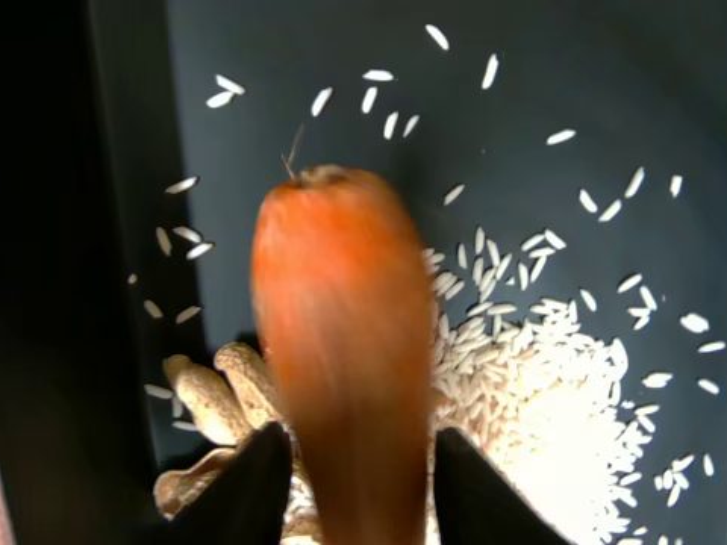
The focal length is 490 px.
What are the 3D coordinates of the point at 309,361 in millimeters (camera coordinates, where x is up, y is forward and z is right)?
(-15, 83, -9)

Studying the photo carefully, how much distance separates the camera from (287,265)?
0.08 metres

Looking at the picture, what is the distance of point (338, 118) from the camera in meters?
0.11

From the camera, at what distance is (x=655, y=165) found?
0.12 metres

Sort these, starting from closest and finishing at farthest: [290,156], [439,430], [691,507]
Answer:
[439,430], [290,156], [691,507]

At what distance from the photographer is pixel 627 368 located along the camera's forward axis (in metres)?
0.13

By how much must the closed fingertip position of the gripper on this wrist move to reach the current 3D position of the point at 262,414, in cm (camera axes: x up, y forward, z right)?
(-0.1, 2.7, -2.4)

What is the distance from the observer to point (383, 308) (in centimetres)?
8.4

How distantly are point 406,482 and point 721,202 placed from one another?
0.340 feet

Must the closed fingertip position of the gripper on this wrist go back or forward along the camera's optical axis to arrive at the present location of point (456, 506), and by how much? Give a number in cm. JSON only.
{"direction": "back", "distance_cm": 2.2}

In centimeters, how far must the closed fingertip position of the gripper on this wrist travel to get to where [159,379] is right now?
6.1

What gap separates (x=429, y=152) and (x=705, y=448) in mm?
113

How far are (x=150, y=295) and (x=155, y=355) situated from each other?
0.051ft

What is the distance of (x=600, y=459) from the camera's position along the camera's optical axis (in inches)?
5.28

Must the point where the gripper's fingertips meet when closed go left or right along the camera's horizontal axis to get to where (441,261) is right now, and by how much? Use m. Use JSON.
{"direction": "right", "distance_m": 0.020}

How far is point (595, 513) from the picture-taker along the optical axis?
13.8 centimetres

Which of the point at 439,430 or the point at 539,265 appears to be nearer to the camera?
the point at 439,430

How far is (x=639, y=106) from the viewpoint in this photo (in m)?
0.11

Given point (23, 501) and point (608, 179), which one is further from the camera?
point (608, 179)

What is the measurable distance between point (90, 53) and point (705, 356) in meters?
0.17

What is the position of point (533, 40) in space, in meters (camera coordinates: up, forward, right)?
(0.052, 0.110, 0.038)

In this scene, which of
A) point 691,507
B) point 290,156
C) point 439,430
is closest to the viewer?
point 439,430

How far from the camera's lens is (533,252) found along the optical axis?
12.2cm

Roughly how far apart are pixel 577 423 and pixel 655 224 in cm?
5.5

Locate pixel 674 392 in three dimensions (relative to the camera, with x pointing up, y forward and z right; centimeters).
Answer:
(-3.3, 13.2, 8.4)

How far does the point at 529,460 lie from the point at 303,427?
7.6cm
